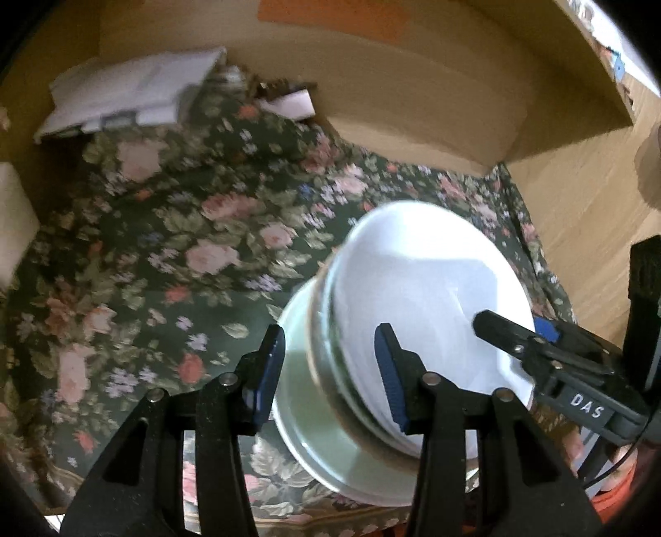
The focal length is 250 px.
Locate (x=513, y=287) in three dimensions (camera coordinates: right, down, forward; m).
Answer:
(0.127, 0.015, 0.142)

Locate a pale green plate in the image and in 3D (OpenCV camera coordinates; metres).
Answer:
[305, 417], at (-0.014, 0.086, 0.124)

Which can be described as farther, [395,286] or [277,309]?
[277,309]

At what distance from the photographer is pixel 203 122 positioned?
20.4 cm

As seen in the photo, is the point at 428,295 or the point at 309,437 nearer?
the point at 309,437

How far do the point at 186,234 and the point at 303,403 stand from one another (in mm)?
189

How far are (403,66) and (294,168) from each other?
0.237 metres

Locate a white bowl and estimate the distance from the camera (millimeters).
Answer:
(429, 298), 158 millimeters

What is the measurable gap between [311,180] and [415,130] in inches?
9.05

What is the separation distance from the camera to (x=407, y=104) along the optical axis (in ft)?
1.123

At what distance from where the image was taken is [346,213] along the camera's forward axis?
0.951 feet

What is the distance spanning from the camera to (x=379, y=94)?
32.7 cm

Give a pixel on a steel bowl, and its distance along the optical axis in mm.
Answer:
[326, 364], 88 mm

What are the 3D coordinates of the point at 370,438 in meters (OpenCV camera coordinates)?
(0.015, 0.065, 0.078)

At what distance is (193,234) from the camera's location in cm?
22.1

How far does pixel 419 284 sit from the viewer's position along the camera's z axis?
158 mm

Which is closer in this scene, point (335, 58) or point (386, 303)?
point (386, 303)

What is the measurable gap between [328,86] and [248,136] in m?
0.167

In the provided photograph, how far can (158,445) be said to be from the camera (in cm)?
4.2

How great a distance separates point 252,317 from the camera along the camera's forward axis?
18.3cm
